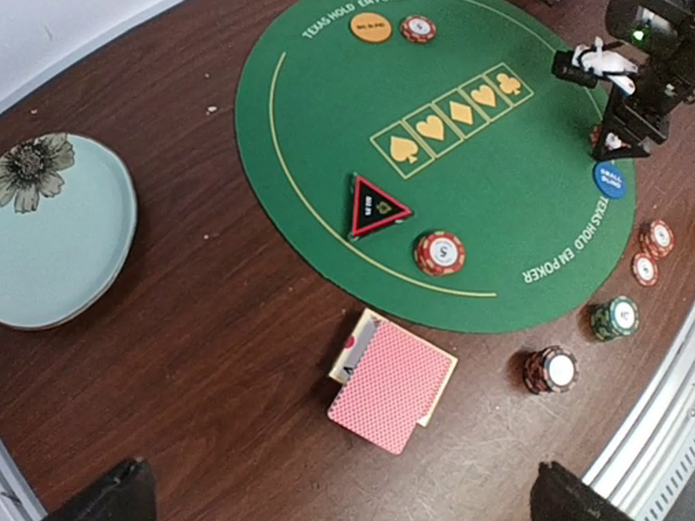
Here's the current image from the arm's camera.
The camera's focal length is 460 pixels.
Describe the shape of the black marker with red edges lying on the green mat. Triangular
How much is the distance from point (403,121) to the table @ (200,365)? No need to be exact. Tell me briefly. Around 31 cm.
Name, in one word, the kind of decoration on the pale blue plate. Flower
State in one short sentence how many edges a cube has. A cube has twelve edges.
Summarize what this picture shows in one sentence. A dark wooden surface holds a green Texas Hold'em mat with poker chips and markers, some playing cards, and a pale blue plate, with part of a black robotic gripper at the upper right.
